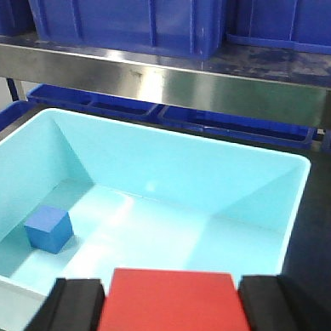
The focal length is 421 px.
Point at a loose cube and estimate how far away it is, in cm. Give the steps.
Location: (49, 228)
Edges: (26, 221), (72, 236)
Span in the image = sqrt((72 - 26)^2 + (236 - 221)^2) = 48 px
True span: about 5.2 cm
Distance from the camera = focal length * true span / span in the image = 421 * 5.2 / 48 = 45.6 cm
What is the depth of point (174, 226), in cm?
48.3
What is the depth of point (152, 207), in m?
0.509
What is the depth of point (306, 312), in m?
0.095
